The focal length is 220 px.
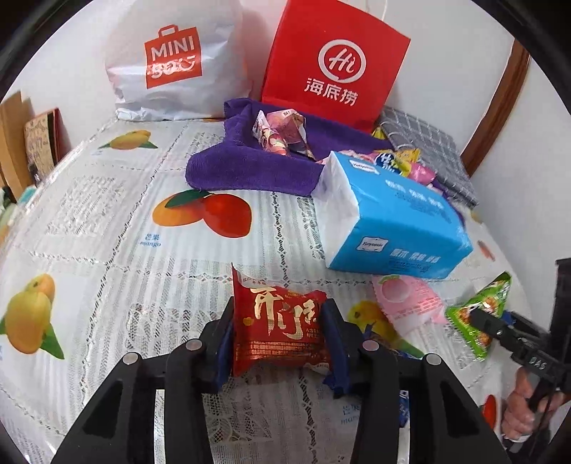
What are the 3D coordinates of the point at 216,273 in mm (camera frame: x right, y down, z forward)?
(-42, 17, 138)

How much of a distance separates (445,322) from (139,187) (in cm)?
31.7

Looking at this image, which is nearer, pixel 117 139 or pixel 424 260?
pixel 424 260

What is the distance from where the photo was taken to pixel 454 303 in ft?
0.586

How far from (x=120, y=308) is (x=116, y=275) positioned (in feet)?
0.079

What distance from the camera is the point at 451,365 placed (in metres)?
0.126

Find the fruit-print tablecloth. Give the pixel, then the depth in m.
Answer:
[118,221], 0.139 m

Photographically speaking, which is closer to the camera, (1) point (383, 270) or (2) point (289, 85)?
(1) point (383, 270)

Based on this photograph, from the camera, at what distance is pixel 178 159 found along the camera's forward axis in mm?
209

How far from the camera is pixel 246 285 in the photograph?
10.8cm

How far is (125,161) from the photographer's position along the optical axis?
0.609ft

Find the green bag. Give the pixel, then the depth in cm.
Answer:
(464,317), 15.7 cm

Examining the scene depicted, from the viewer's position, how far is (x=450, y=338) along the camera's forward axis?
0.147m

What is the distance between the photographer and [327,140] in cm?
34.2

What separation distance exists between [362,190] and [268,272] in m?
0.087

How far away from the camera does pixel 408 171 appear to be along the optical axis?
9.32 inches

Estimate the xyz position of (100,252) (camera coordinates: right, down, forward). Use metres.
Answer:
(-0.129, 0.003, 0.118)

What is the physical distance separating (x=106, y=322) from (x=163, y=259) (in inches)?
2.32

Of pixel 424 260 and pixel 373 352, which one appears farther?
pixel 424 260

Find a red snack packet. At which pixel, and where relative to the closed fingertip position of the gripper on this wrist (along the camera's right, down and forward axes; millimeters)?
(280,328), offset (0, 3, -34)
